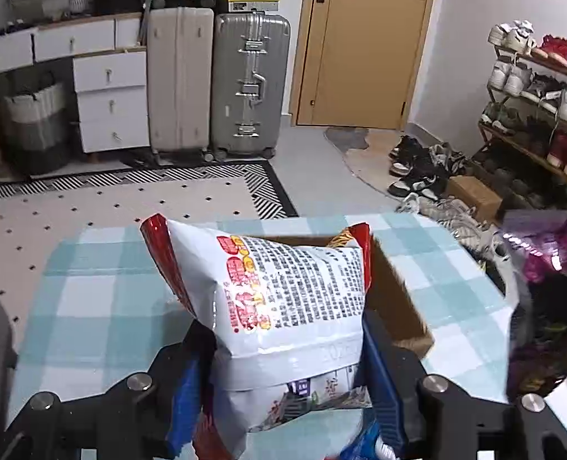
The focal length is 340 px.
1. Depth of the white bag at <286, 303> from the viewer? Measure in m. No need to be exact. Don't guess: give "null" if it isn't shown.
Approx. 0.1 meters
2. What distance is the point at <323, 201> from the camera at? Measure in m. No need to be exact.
Approx. 1.6 meters
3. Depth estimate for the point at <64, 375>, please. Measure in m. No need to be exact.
Approx. 0.3 meters
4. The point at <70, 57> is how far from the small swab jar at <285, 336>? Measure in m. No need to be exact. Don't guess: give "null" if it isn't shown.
null
